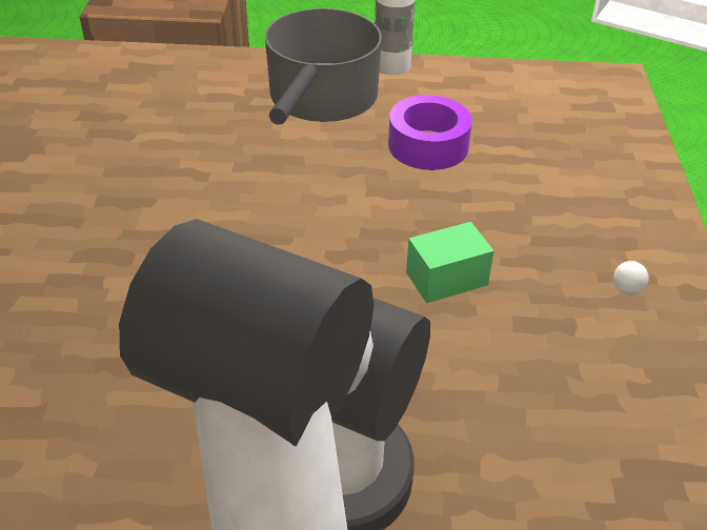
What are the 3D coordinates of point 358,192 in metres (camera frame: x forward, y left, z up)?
(1.142, -0.006, 0.096)

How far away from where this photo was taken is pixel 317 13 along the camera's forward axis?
132.2cm

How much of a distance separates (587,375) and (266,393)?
542 millimetres

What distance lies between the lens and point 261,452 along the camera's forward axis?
1.596ft

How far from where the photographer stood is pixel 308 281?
0.483 metres

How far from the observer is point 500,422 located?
2.860 feet

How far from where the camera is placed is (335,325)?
48.5 centimetres

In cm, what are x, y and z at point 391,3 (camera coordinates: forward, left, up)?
(128.0, -5.7, 38.9)

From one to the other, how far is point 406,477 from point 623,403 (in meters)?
0.262

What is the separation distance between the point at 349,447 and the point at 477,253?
0.336m

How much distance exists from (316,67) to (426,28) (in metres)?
1.760

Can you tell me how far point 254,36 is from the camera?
2799mm

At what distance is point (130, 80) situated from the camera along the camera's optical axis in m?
1.337

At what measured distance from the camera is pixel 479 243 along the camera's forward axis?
989mm

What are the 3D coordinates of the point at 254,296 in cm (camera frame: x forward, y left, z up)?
(47.6, 5.5, -1.7)

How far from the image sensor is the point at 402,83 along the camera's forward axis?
4.411 feet

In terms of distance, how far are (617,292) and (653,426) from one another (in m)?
0.193

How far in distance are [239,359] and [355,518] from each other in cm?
33.5
